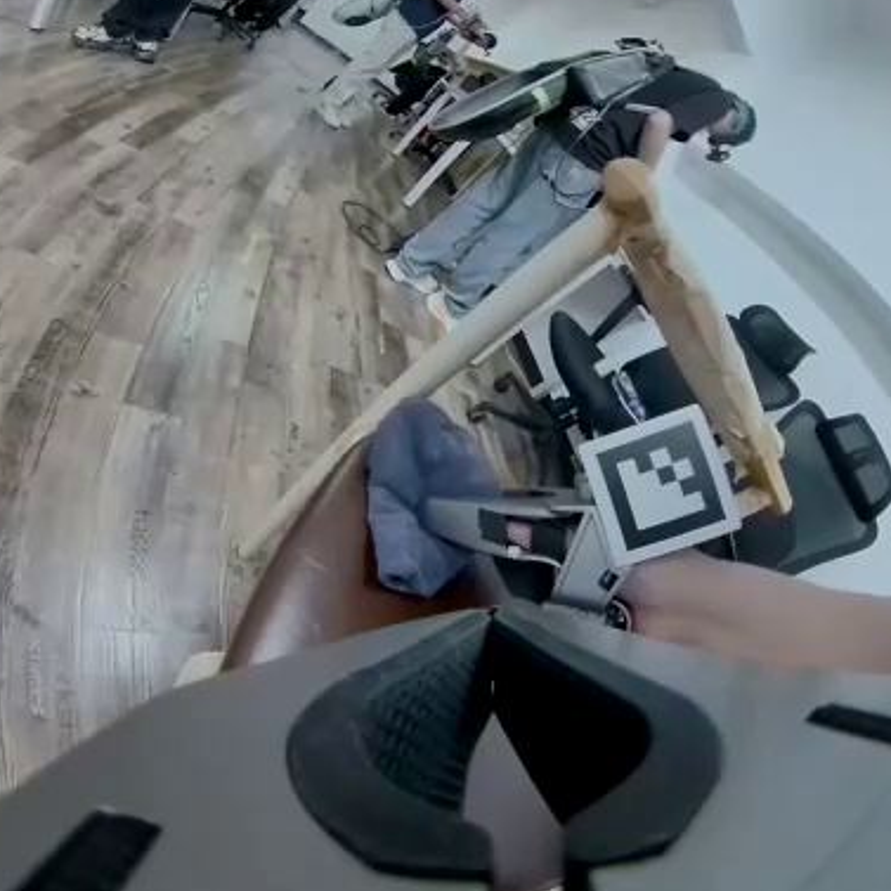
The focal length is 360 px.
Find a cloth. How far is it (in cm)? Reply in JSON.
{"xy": [414, 488], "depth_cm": 25.5}
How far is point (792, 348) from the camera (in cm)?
105.2
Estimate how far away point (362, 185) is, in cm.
159.2
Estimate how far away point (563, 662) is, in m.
0.074
